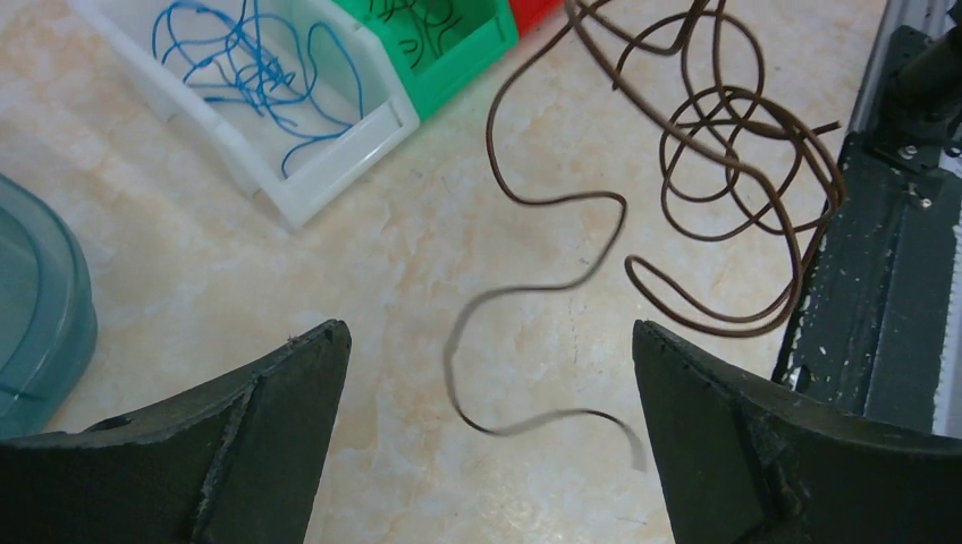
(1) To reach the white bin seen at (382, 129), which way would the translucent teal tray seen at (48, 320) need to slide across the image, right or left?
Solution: Right.
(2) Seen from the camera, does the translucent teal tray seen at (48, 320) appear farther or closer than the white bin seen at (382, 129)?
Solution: Closer.
